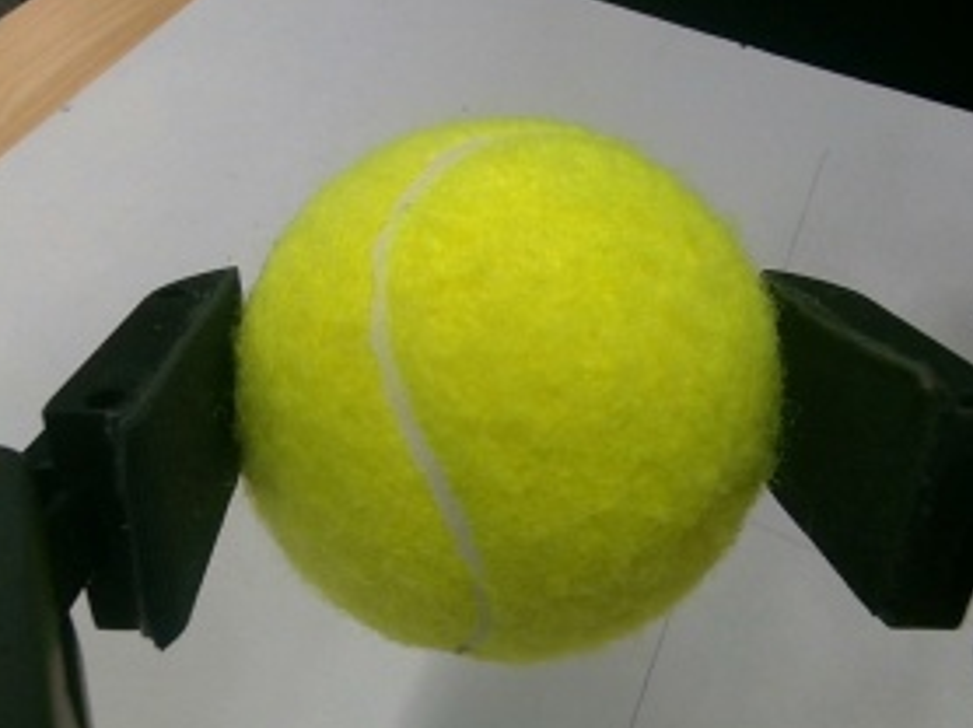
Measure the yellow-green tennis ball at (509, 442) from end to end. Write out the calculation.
Physical size ≈ 6.3 cm
Opposite edges: (509, 120), (509, 659)
Size in pixels = 659 − 120 = 539 px
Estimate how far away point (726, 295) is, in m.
0.085
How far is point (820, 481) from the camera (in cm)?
9.4
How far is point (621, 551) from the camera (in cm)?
8.2
